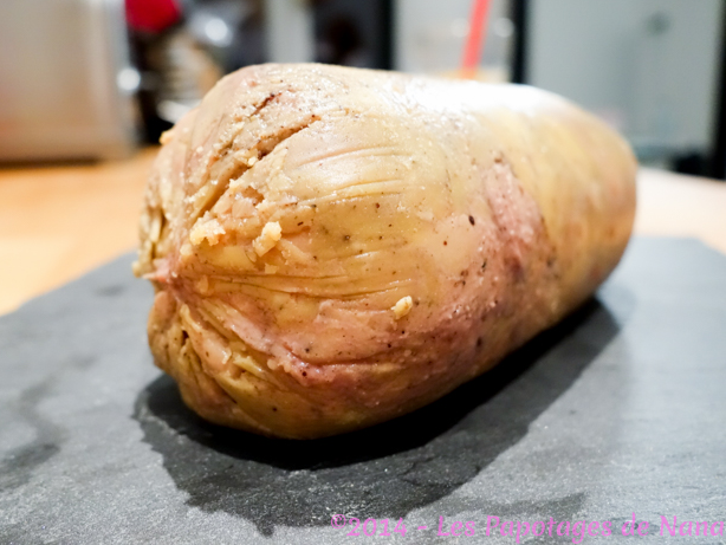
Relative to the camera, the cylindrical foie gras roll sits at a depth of 8 inches.
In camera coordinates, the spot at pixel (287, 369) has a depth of 8 inches.
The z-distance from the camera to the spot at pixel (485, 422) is 9 inches.
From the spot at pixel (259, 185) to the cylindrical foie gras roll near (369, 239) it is 1 inch.
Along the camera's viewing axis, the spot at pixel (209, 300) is 8 inches out.
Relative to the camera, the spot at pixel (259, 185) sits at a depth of 8 inches.
